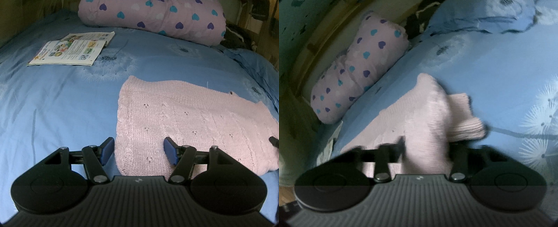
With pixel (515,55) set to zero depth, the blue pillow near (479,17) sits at 0.116 meters.
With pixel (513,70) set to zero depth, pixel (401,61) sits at 0.529 meters.
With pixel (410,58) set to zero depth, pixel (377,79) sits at 0.153 meters.
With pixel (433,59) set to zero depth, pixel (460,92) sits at -0.184 meters.
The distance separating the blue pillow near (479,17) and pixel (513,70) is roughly 0.243 meters.
